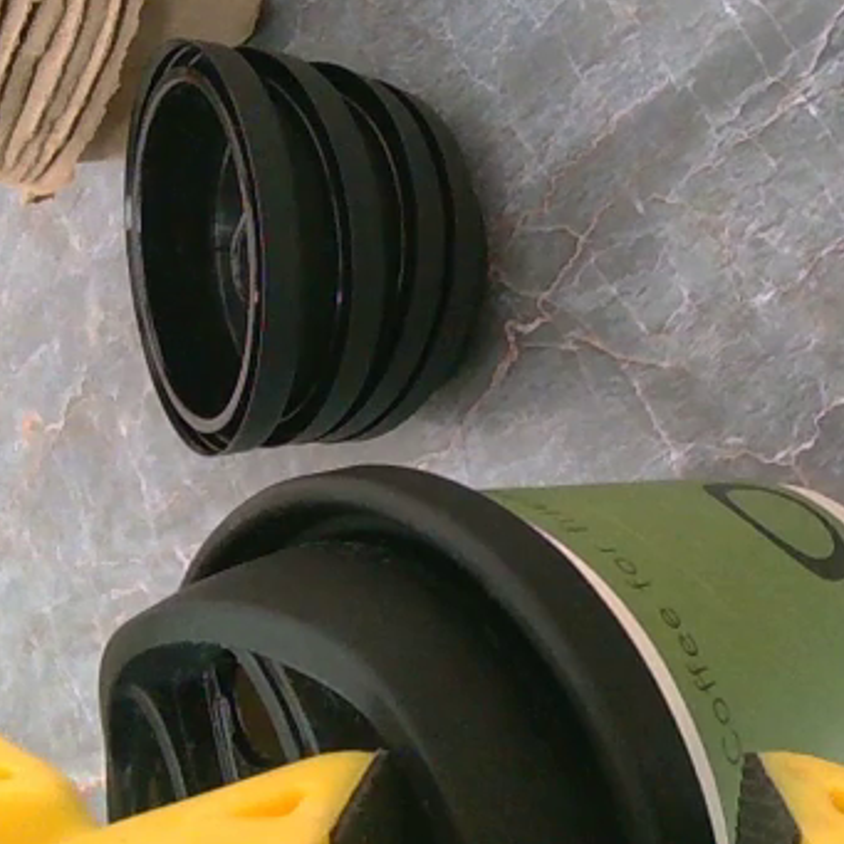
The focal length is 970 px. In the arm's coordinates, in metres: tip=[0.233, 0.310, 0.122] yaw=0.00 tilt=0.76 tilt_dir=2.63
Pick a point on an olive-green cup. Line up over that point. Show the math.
Olive-green cup: pixel (756, 592)
Spot straight below the gripper: (570, 796)
Offset right in the image ≈ -0.006 m, after correcting for the viewing angle (in raw pixels, the point is right of the landing spot)
Offset up in the image ≈ 0.010 m
Image right, in the arm's axes = (cos(yaw), sin(yaw)) = (cos(0.00), sin(0.00)) = (1.000, 0.000)
Image up, in the arm's axes = (-sin(yaw), cos(yaw)) = (0.000, 1.000)
Move = offset right · image right + offset up · image up = -0.006 · (1.000, 0.000) + 0.010 · (0.000, 1.000) = (-0.006, 0.010) m
Goal = tip + move = (0.233, 0.310) + (-0.006, 0.010) = (0.227, 0.320) m
Distance to move = √((-0.006)² + 0.010²) = 0.012 m
Lined up to begin with (within 0.02 m)? 0.012 < 0.02, so yes
